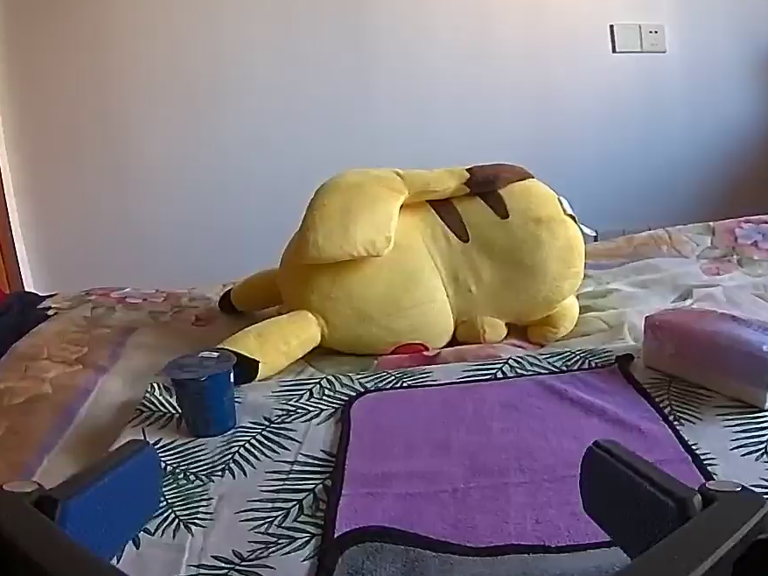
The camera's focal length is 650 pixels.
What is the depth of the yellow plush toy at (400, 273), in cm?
78.8
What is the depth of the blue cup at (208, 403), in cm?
61.9
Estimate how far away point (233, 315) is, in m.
0.953
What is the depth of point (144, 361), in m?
0.791
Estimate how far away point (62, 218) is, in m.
1.808
